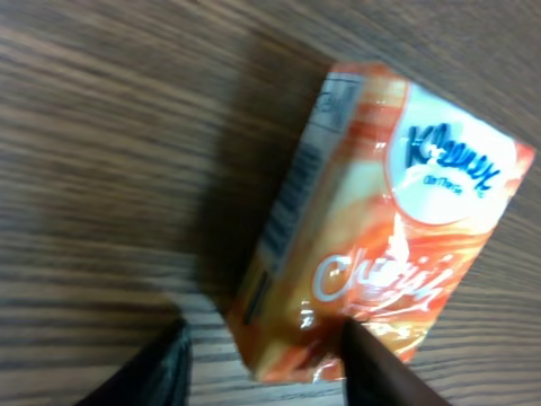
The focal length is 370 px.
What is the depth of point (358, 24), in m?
0.088
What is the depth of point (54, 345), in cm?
8.4
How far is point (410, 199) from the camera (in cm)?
7.4
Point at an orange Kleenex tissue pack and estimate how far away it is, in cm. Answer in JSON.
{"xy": [400, 185], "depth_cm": 7.2}
